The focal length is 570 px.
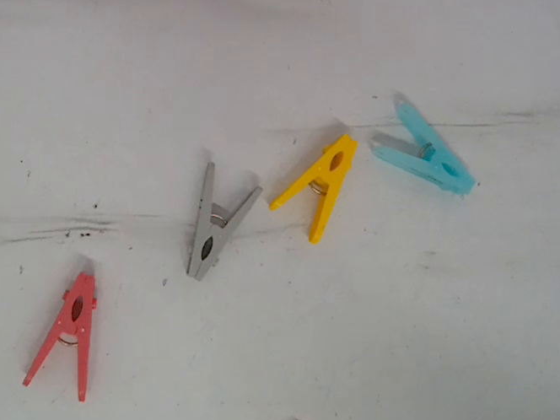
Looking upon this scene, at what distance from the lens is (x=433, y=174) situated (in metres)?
0.325

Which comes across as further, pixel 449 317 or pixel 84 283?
pixel 449 317

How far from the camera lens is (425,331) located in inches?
13.02

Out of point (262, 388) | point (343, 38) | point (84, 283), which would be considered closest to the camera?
point (84, 283)

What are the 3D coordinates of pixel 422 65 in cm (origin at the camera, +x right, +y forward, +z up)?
(7.6, 33.8, 7.8)

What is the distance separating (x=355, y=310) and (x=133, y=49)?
0.573 ft

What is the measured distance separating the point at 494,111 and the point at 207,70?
16.6cm

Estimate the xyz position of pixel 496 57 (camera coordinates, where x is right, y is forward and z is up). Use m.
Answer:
(0.119, 0.353, 0.084)

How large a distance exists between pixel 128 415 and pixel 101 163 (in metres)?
0.118

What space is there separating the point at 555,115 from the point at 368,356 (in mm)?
171

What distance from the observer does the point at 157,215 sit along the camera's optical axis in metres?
0.288

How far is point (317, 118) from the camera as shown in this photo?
317 mm

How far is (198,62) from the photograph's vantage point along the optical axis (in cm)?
29.8

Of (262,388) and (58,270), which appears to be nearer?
(58,270)

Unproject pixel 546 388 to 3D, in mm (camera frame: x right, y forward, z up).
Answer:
(138, 351, -88)

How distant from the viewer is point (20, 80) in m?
0.268

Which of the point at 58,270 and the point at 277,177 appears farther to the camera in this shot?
the point at 277,177

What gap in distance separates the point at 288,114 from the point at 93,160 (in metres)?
0.108

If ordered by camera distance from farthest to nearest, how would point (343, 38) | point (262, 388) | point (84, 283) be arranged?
1. point (343, 38)
2. point (262, 388)
3. point (84, 283)

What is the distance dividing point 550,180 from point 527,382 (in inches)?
4.13

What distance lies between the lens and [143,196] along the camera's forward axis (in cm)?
28.6

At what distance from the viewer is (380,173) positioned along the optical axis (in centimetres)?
32.7

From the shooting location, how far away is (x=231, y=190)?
301mm
